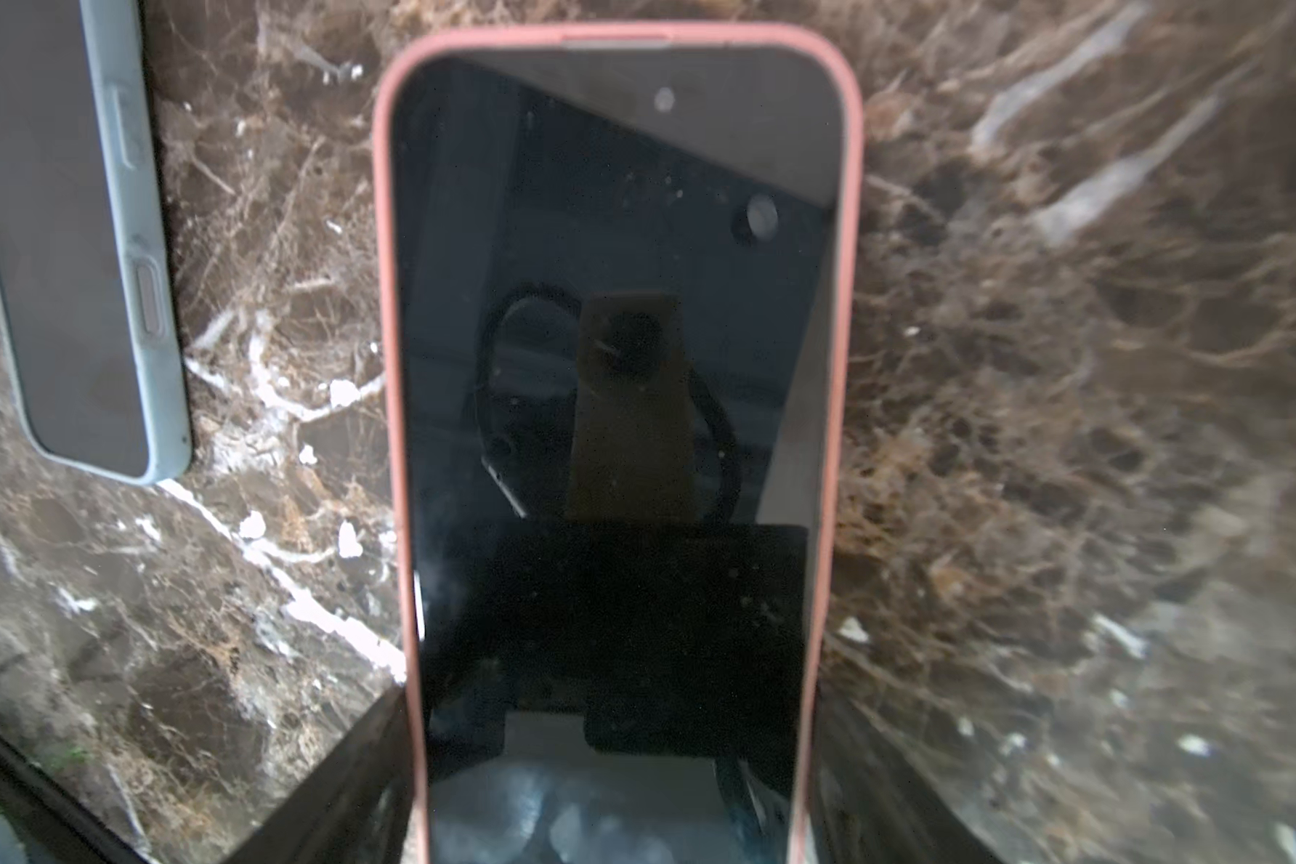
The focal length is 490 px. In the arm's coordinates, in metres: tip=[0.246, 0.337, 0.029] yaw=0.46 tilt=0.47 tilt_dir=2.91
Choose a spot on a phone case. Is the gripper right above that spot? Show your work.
Phone case: at (136, 252)
Spot straight below the gripper: (614, 711)
Error right in the image ≈ -0.143 m
Error up in the image ≈ 0.088 m
Image right, in the arm's axes = (cos(yaw), sin(yaw)) = (cos(0.46), sin(0.46)) = (0.896, 0.444)
Image up, in the arm's axes = (-sin(yaw), cos(yaw)) = (-0.444, 0.896)
Move = error right · image right + error up · image up = -0.143 · (0.896, 0.444) + 0.088 · (-0.444, 0.896) = (-0.167, 0.015) m
Goal = tip + move = (0.246, 0.337) + (-0.167, 0.015) = (0.079, 0.352) m
Length of the move = √((-0.167)² + 0.015²) = 0.168 m
Lined up (within 0.02 m)? 0.168 ≥ 0.02, so no
